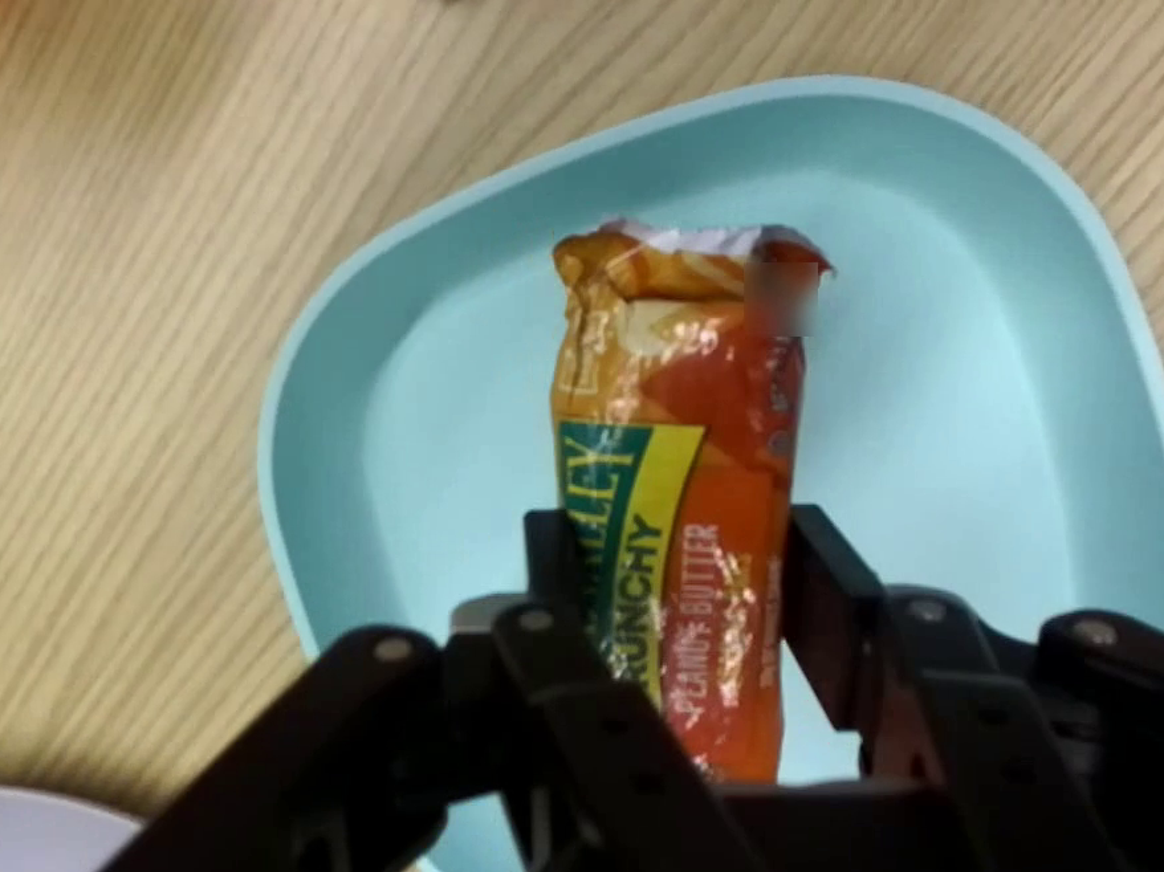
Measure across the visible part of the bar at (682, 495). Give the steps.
True span ~ 3.8 cm
Edge pixels: (558, 483), (786, 506)
Span in the image = sqrt((786 - 558)**2 + (506 - 483)**2) = 229 px
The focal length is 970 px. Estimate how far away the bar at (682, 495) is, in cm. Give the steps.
Depth = focal length * true span / span in the image = 970 * 3.8 / 229 = 16.1 cm
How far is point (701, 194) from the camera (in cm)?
21.8
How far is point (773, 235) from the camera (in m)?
0.16
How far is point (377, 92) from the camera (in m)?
0.23
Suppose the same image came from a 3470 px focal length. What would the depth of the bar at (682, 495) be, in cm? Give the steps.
Depth = focal length * true span / span in the image = 3470 * 3.8 / 229 = 57.6 cm
